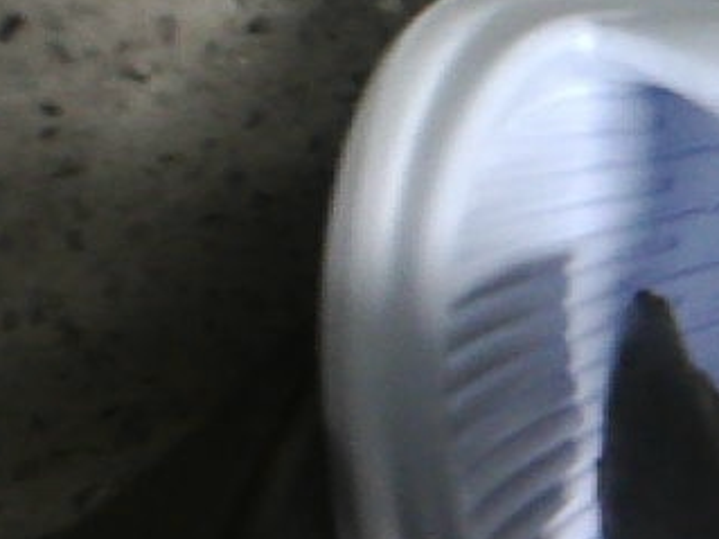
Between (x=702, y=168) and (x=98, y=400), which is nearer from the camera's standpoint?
(x=98, y=400)

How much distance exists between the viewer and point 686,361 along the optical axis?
0.364 ft

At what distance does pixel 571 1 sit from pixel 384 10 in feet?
0.076

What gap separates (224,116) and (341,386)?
0.102ft

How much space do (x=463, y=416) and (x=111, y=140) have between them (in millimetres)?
47

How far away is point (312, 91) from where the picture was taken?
0.410ft

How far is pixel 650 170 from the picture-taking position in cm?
13.7

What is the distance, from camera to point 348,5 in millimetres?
126

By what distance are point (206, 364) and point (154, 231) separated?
16mm

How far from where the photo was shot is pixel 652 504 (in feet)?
0.346

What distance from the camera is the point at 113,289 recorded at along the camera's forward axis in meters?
0.115

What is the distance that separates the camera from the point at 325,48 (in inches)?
4.93

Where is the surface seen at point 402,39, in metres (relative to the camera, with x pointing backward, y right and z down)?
(-0.123, 0.005, -0.026)

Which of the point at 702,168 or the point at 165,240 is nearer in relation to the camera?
the point at 165,240

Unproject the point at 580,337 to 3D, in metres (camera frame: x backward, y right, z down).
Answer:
(-0.135, 0.027, 0.008)

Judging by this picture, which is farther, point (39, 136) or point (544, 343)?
point (544, 343)

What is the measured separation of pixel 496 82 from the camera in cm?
11.8

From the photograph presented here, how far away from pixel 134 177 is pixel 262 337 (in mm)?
23

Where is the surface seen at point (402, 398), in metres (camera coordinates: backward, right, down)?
(-0.114, 0.004, 0.013)

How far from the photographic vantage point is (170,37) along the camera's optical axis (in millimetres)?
115
